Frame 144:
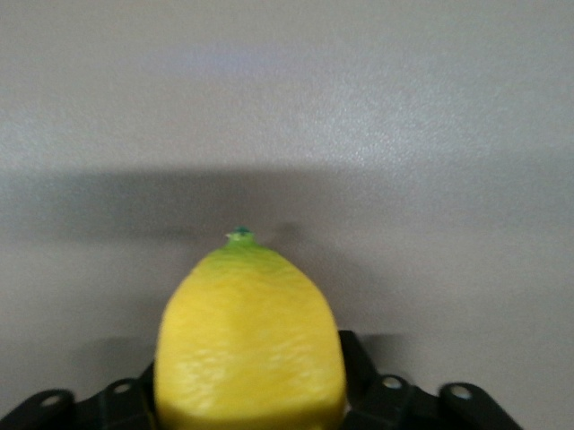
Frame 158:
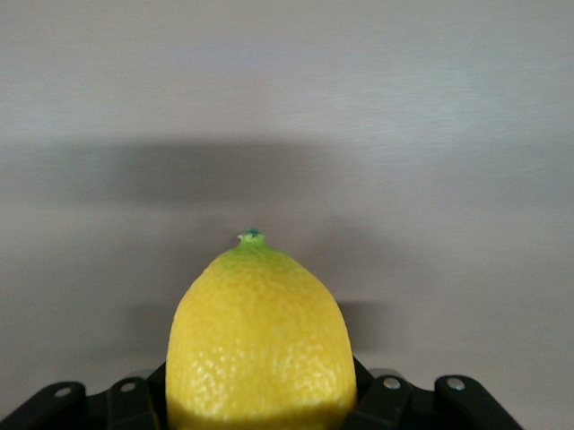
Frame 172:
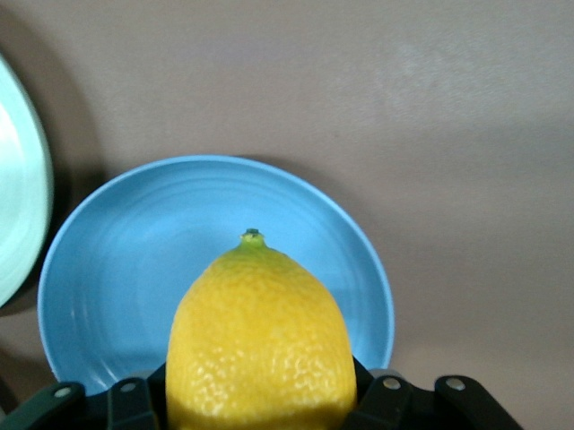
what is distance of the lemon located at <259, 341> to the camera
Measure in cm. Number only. 9.4
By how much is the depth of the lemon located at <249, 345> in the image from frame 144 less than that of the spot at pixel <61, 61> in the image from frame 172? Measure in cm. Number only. 9.7
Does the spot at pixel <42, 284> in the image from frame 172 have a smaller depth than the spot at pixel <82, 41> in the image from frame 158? No.
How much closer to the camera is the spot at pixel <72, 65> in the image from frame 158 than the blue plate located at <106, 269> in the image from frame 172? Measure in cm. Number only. 3.8
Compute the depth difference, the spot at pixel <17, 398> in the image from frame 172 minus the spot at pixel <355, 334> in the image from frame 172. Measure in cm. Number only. 3.5
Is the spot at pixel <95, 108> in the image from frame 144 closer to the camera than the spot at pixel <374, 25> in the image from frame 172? Yes.
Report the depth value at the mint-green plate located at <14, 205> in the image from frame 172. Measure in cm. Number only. 18.7
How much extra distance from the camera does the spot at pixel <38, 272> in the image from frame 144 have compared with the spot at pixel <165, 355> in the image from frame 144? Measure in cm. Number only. 4.6
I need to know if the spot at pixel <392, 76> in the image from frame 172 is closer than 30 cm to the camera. Yes.
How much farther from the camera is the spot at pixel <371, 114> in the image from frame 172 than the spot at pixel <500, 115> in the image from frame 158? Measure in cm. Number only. 3.5
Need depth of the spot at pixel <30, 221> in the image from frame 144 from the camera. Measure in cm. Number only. 14.2
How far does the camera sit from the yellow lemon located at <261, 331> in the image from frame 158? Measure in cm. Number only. 9.7
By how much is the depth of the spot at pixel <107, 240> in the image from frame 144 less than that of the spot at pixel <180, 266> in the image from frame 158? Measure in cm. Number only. 3.7
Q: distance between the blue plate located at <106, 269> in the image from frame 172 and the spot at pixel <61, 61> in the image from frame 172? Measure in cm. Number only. 11.8
